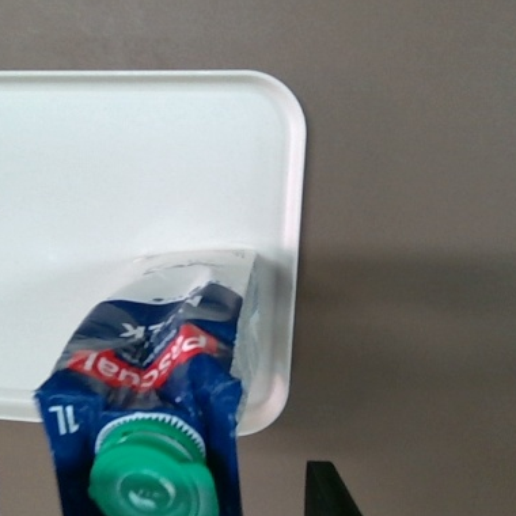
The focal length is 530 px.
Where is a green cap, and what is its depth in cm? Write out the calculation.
Location: (152, 484)
Endpoints: (88, 492), (204, 461)
Size in pixels = √((204 − 88)² + (492 − 461)²) = 120 px
Physical size ≈ 3.4 cm
Depth = focal length × physical size ÷ size in pixels = 530 × 3.4 ÷ 120 = 15.0 cm
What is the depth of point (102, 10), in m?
0.299
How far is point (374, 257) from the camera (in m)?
0.313
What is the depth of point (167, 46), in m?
0.299
